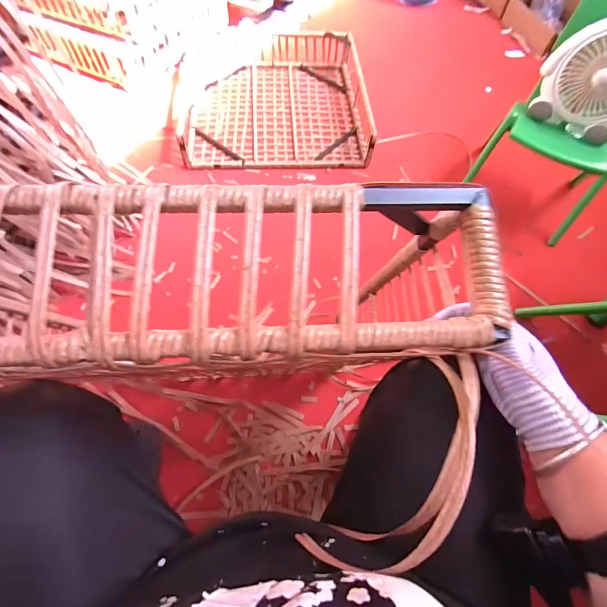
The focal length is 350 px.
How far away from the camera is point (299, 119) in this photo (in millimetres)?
1424

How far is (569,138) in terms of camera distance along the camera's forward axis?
1.026 m

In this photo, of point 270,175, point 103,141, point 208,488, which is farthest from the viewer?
point 103,141

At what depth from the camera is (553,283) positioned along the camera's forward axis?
3.393ft

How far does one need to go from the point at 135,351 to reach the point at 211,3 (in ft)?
6.350

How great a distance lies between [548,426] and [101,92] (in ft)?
6.379

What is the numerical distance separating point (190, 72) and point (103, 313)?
1.683 metres

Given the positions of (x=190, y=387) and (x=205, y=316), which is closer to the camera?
(x=205, y=316)

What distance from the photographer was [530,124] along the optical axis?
3.306ft

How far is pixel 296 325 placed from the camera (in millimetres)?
251

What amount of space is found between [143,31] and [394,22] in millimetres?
1263

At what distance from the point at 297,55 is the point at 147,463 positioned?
5.713 ft

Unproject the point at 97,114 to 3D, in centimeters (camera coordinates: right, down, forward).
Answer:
(-92.7, -85.0, 158.3)

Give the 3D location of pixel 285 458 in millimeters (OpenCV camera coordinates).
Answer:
(-41, 353, 800)

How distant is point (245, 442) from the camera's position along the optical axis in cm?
81.6

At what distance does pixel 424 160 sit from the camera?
1298mm

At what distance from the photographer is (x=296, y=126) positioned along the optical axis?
55.10 inches

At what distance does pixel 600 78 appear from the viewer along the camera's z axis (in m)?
0.861

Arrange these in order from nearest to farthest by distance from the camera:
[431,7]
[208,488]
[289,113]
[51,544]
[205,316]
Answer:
1. [205,316]
2. [51,544]
3. [208,488]
4. [289,113]
5. [431,7]

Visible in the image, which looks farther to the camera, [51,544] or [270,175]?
[270,175]

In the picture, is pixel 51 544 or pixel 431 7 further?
pixel 431 7

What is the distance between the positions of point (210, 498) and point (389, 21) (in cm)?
226.5

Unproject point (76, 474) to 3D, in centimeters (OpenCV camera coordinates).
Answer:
(-25.0, 18.8, 38.8)
